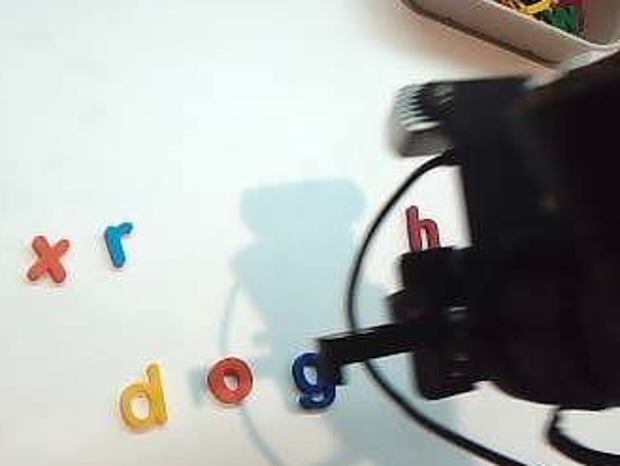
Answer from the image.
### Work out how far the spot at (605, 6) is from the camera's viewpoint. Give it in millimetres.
The camera is 666 mm from the spot at (605, 6).

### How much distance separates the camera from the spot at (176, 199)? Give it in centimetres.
It's roughly 50.8 cm from the lens.

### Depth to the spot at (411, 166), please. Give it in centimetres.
Estimated at 58.3 cm.

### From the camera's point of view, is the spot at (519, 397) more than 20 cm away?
yes

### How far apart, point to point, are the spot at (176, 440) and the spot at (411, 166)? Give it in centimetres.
Around 24.2 cm, point to point.

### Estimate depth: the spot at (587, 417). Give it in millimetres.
It's roughly 562 mm from the lens.

